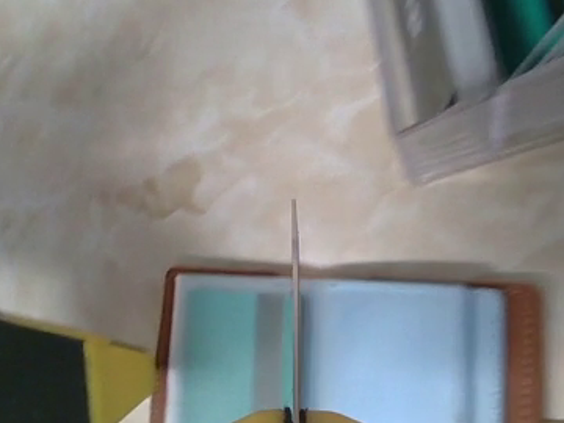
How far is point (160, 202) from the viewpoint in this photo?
296mm

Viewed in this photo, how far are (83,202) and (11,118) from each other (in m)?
0.102

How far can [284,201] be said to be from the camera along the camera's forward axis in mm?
250

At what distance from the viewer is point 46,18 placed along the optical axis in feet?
1.245

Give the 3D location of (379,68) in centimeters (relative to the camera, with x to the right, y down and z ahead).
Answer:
(3.7, -5.3, 22.9)

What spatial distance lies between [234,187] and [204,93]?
5.0 cm

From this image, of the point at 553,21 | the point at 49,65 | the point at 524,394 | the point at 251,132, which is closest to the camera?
the point at 553,21

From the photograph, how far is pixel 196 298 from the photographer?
262 millimetres

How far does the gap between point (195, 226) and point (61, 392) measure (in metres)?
0.095

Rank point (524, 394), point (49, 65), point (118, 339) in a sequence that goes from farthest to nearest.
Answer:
1. point (49, 65)
2. point (118, 339)
3. point (524, 394)

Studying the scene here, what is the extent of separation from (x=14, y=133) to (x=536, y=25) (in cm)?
33.1

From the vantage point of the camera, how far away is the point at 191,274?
0.270 metres

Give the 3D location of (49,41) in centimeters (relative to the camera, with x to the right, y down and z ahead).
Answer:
(-14.0, -10.3, 37.4)

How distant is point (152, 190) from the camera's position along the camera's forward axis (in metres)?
0.300

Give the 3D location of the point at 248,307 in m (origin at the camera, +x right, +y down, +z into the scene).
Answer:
(-0.013, 0.038, 0.245)

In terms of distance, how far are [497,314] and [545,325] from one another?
1.4 cm

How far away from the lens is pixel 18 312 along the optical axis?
362 millimetres

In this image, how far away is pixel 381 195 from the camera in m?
0.223

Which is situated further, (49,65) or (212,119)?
(49,65)

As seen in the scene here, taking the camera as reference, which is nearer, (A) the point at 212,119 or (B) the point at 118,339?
(A) the point at 212,119

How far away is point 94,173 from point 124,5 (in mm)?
91

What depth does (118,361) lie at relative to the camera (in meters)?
0.228
